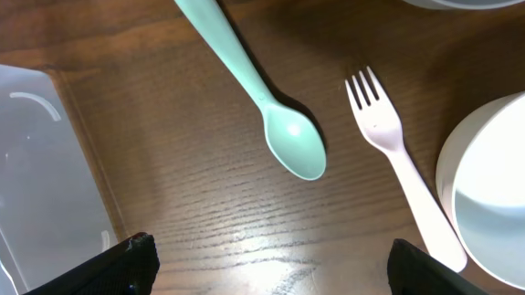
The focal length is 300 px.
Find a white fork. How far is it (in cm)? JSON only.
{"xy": [375, 113], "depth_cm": 19.5}
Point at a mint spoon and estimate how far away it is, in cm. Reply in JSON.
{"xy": [294, 140], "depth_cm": 19.8}
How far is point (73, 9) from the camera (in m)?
0.199
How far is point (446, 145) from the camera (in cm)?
19.0
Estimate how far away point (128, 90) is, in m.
0.208
